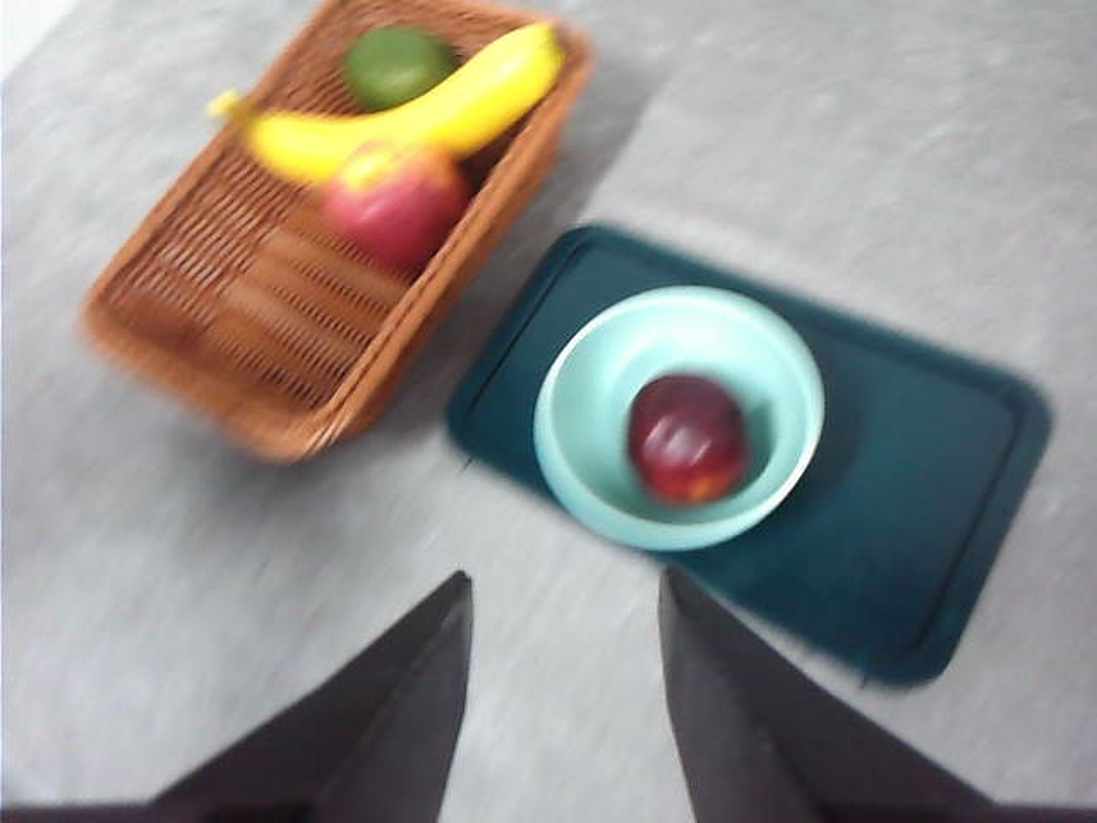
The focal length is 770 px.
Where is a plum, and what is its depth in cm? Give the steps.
Location: (688, 429)
Opposite edges: (688, 374), (688, 503)
Apparent size = 503 - 374 = 129 px
True size ~ 5.6 cm
Distance from the camera = focal length * true size / apparent size = 770 * 5.6 / 129 = 33.4 cm
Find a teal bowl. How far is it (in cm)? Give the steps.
Location: (695, 330)
Opposite edges: (577, 519), (778, 318)
Apparent size = sqrt((778 - 577)**2 + (519 - 318)**2) = 284 px
True size ~ 12.8 cm
Distance from the camera = focal length * true size / apparent size = 770 * 12.8 / 284 = 34.7 cm
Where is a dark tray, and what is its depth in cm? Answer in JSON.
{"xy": [869, 564], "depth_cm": 34.6}
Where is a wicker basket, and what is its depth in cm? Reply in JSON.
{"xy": [230, 300], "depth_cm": 48.1}
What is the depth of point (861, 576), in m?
0.345
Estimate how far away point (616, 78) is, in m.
0.497
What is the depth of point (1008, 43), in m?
0.443
